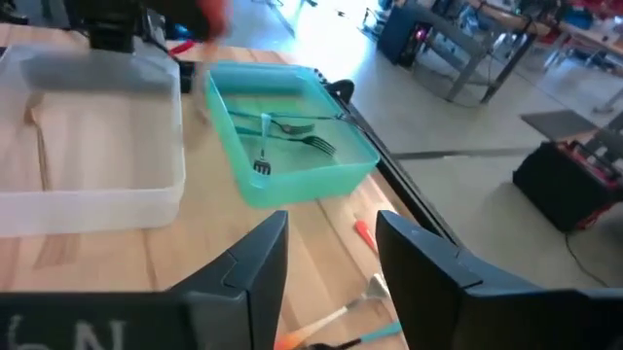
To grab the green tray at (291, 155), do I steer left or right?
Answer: Left
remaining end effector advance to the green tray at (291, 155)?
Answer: 36.4 centimeters
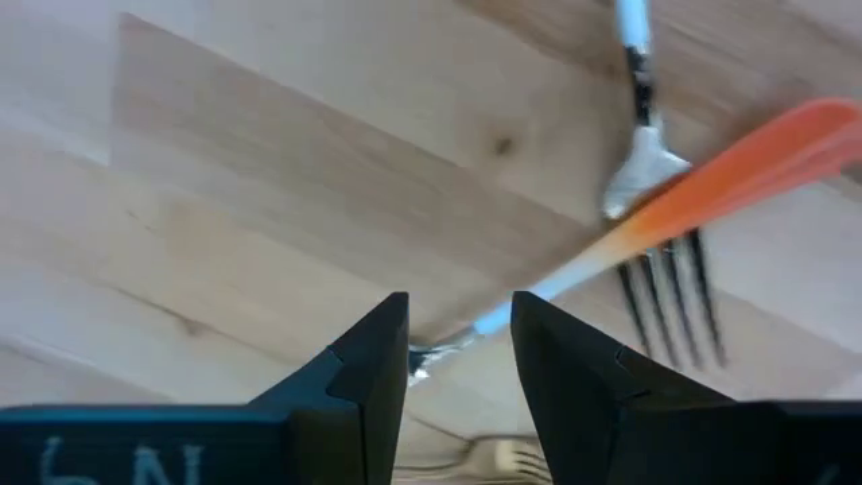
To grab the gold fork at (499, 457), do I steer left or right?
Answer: Right
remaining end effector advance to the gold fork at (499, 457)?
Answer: 3.2 centimeters
